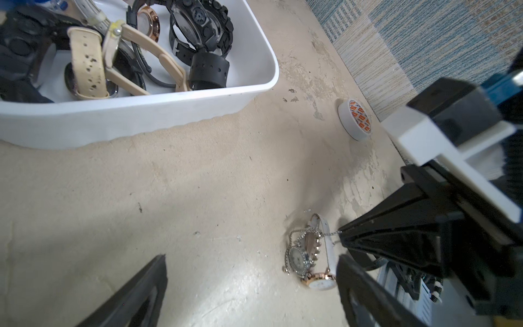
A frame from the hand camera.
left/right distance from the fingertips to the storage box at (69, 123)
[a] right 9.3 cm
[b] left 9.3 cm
b

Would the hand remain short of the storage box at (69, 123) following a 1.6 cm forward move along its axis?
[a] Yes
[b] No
a

